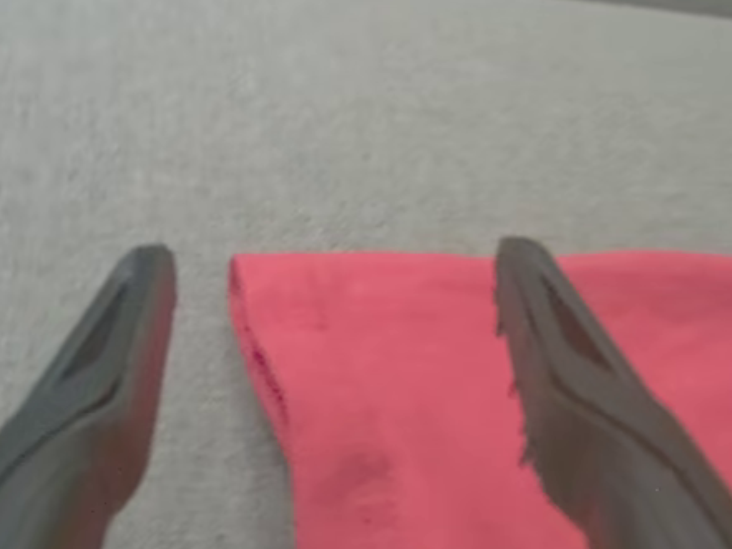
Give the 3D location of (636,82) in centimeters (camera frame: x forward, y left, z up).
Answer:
(27.6, -9.2, 6.6)

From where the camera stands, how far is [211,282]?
0.587 feet

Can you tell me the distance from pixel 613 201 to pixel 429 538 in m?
0.124

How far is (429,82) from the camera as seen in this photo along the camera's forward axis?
9.82 inches

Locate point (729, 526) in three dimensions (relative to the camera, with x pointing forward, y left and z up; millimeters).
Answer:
(69, -30, -20)

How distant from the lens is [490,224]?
0.210 metres

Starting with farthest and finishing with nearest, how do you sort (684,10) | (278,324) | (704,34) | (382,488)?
(684,10) > (704,34) > (278,324) > (382,488)

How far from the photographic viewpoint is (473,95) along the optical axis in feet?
0.818

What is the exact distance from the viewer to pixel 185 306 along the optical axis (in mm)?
174

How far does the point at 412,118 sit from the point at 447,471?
115mm

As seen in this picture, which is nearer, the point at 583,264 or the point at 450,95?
the point at 583,264

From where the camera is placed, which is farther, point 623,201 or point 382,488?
point 623,201

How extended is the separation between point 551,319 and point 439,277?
9.0cm

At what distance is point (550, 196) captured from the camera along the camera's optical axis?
22.2cm

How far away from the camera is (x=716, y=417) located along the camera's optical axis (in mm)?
181

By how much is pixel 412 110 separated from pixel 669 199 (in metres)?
0.077

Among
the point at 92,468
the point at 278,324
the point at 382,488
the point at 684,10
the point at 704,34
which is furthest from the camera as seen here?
the point at 684,10

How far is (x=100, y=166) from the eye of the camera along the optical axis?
0.195 meters

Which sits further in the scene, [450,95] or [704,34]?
[704,34]

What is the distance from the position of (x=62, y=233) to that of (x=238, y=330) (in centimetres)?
4.8

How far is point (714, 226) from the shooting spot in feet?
0.754

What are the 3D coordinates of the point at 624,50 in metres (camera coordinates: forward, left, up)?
(0.291, -0.094, 0.081)

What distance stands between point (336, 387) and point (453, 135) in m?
0.104
